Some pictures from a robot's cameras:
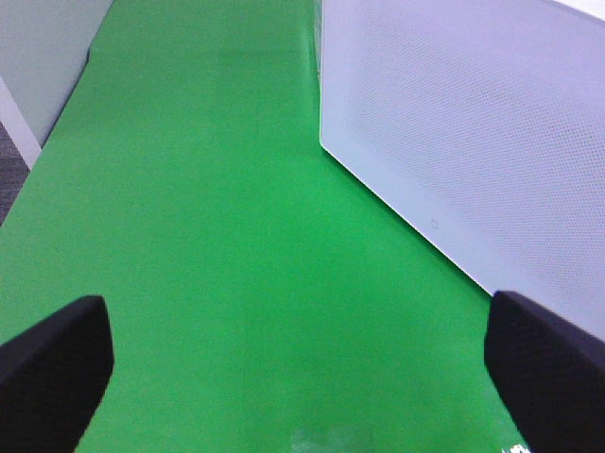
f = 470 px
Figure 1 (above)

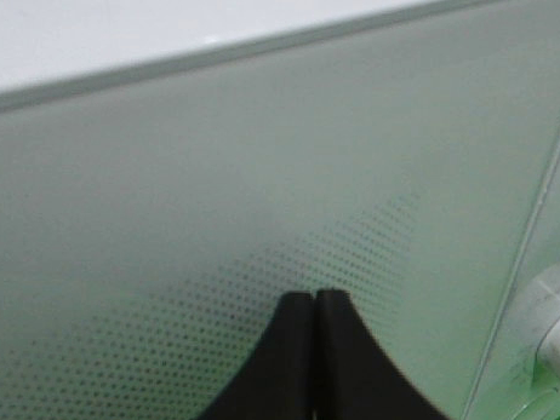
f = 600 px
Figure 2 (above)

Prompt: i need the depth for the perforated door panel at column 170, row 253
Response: 4.0 inches

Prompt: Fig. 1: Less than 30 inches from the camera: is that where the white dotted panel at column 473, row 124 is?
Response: yes

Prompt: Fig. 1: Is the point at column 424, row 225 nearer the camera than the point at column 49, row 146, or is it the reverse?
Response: the point at column 424, row 225

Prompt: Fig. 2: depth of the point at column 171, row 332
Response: 4.4 inches

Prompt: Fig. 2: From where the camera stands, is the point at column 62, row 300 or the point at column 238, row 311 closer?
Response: the point at column 62, row 300

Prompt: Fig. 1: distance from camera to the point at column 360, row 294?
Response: 16.8 inches

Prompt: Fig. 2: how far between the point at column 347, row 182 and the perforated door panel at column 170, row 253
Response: 1.4 inches

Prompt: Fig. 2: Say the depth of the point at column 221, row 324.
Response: 4.6 inches

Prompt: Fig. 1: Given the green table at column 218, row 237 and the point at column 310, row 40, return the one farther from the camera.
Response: the point at column 310, row 40

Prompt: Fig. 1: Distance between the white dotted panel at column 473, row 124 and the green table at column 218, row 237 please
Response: 10.4 inches

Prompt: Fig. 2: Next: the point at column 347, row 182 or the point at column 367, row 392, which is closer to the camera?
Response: the point at column 367, row 392

